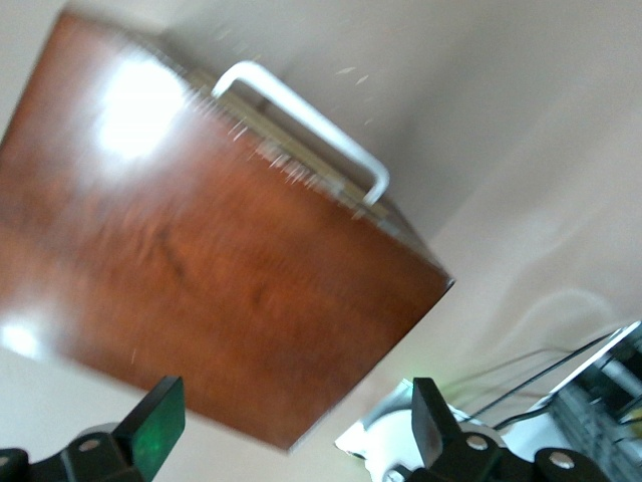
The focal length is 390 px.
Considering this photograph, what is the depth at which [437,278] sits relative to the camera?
1.120ft

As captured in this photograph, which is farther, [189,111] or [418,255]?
[418,255]

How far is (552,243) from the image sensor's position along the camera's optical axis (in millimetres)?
585

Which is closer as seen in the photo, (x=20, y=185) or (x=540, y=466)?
(x=540, y=466)

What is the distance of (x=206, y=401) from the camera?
369 mm

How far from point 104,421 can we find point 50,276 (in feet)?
1.495

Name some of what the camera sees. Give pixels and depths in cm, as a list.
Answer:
- box [201,261]: 30.9 cm

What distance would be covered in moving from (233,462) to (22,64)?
0.680 meters

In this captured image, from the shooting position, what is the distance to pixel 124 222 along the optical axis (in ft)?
0.949

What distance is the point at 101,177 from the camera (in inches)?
10.79

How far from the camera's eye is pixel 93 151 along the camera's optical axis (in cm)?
26.6

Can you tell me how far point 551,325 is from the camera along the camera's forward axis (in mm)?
652

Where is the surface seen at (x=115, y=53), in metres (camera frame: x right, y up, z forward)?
(-0.133, 0.122, 0.245)

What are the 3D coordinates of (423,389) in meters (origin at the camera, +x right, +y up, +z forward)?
(0.035, -0.051, 0.138)

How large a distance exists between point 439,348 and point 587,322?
0.853ft

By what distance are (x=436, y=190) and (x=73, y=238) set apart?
0.422m

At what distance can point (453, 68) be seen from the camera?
1.528ft

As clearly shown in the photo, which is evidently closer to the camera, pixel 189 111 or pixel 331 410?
pixel 189 111
